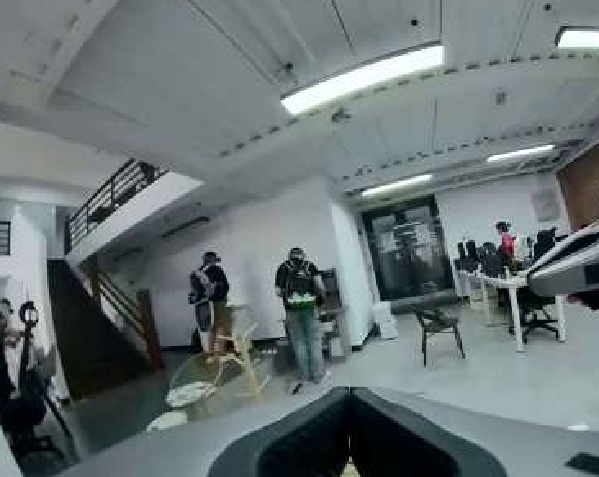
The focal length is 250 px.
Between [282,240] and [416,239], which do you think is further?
[416,239]

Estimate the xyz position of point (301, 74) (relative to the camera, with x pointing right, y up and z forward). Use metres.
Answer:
(-0.021, 1.407, 1.952)

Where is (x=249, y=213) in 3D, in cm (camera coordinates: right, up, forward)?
(-85.0, 43.5, 425.4)

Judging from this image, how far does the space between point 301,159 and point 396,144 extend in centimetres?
140.4

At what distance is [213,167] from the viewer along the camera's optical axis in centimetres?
294.4

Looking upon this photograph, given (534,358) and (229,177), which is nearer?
(534,358)

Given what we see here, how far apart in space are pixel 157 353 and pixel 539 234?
17.953 feet

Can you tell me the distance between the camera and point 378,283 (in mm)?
4866

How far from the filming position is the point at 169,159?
7.984 feet

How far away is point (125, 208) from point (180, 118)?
2.51 meters

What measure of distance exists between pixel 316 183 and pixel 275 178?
644mm

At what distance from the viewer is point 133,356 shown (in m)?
3.40

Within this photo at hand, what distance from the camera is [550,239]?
6.195 feet

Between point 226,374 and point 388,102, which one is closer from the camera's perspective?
point 388,102

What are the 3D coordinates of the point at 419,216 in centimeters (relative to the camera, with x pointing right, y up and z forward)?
(243.5, 49.6, 465.8)

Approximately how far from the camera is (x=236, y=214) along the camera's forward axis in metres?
4.36

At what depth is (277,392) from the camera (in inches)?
98.39

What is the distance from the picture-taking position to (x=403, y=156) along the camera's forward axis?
3721 mm

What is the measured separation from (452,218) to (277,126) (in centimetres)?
392.3

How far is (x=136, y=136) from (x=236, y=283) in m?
2.80

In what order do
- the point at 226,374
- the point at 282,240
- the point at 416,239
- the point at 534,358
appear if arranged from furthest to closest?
the point at 416,239
the point at 282,240
the point at 226,374
the point at 534,358

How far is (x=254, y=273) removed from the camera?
4.12 m

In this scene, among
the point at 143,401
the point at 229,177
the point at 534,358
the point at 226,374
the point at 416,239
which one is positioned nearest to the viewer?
the point at 534,358
